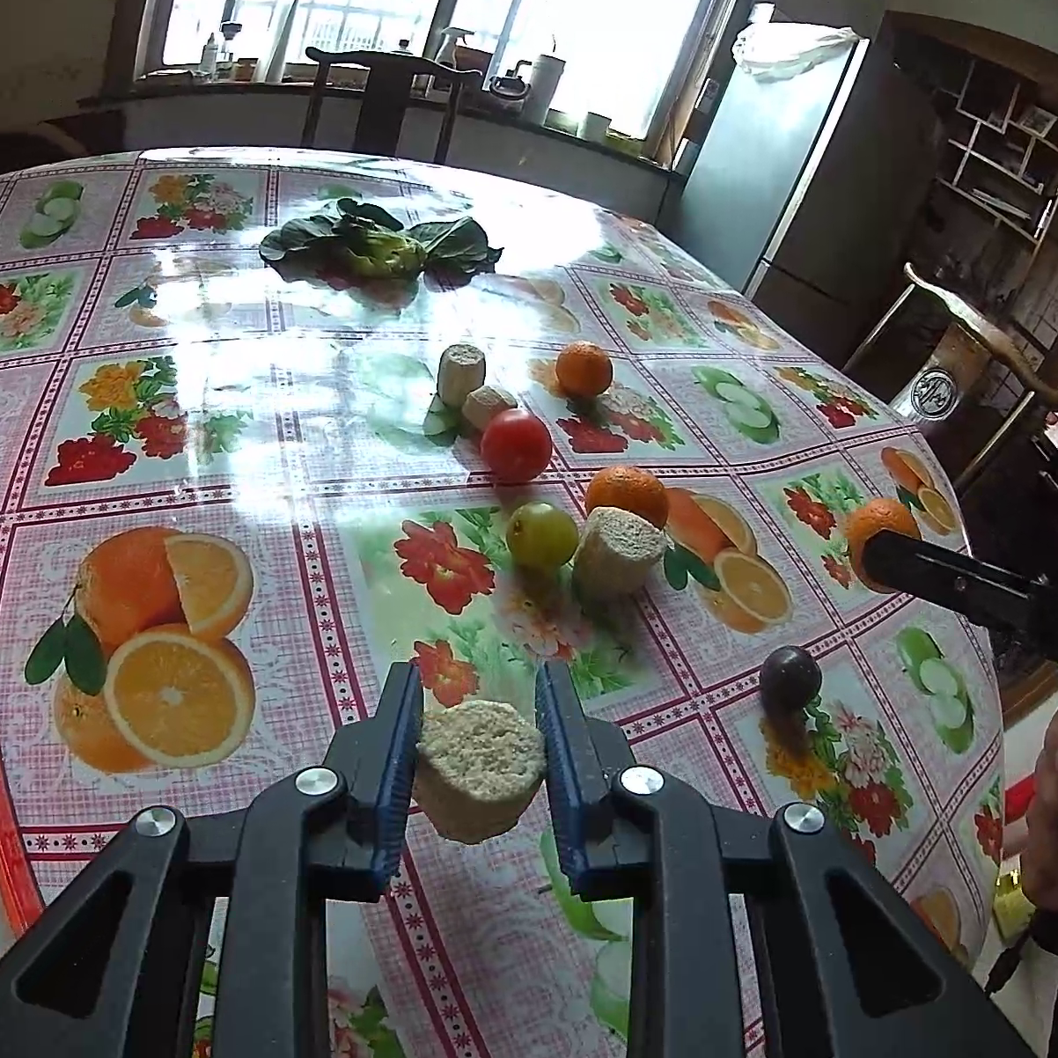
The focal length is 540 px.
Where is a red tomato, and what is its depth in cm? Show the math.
Location: (515, 446)
Edge pixels: (495, 417), (538, 475)
Apparent span = √((538 - 495)² + (475 - 417)²) = 72 px
Real span ≈ 3.1 cm
Distance from the camera = focal length · real span / apparent span = 540 · 3.1 / 72 = 23.2 cm
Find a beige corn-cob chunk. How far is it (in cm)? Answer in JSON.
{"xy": [461, 363], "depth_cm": 25.3}
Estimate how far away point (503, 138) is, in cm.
130.4
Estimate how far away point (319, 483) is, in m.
0.211
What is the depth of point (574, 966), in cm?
11.5
